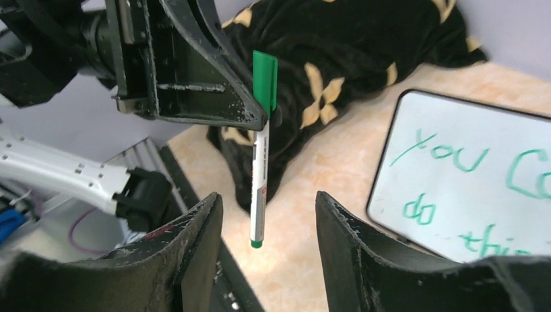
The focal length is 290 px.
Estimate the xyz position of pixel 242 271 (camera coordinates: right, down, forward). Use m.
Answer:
(-0.055, 0.189, 0.478)

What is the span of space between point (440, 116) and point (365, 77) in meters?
0.281

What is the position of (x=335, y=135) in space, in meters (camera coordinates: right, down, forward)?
(0.128, -0.045, 0.623)

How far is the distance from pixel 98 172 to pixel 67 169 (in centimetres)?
3.9

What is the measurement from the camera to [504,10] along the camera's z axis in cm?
58.9

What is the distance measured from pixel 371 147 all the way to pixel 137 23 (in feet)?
1.601

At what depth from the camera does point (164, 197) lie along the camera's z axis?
18.80 inches

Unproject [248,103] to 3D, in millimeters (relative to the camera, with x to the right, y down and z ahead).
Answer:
(-16, -32, 179)

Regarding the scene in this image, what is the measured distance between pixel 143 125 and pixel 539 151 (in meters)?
0.767

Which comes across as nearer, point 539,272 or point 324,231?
point 539,272

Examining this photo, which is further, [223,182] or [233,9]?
[233,9]

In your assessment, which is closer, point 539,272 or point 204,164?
point 539,272

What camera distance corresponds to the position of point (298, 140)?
0.596 meters

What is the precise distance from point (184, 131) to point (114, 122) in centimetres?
16.4

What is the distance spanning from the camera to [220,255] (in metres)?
0.505

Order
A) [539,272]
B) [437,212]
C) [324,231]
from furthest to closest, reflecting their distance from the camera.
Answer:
[437,212]
[324,231]
[539,272]

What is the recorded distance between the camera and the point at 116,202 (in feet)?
1.400

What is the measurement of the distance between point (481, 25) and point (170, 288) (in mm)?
815

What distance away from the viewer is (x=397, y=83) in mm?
681

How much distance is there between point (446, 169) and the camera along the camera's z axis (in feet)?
1.219

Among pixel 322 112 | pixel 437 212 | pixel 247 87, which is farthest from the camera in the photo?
pixel 322 112

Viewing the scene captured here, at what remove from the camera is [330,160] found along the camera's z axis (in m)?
0.583

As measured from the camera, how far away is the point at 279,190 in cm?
56.3
